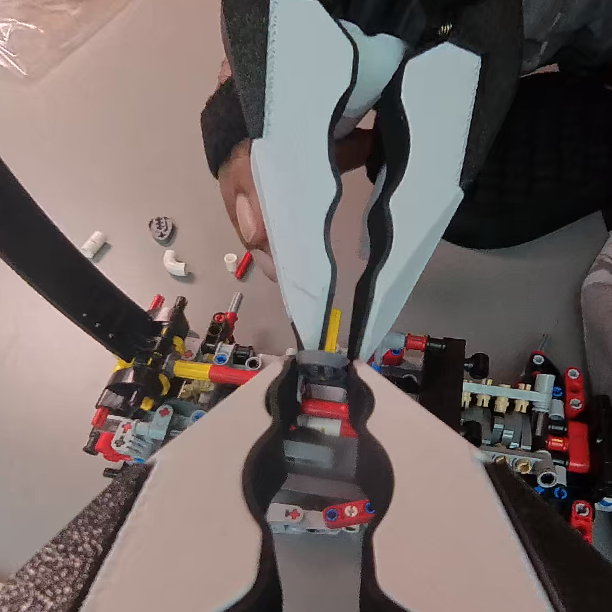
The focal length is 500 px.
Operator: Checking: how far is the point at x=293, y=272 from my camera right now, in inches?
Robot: 6.0 in.
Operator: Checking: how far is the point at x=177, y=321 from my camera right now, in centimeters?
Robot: 22.0 cm.
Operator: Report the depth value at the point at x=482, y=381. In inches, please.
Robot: 8.1 in.
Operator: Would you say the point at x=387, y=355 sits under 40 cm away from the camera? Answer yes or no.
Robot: Yes.
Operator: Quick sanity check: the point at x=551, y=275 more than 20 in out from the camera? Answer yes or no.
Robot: No.
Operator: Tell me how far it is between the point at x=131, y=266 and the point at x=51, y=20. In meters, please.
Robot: 0.324 m.
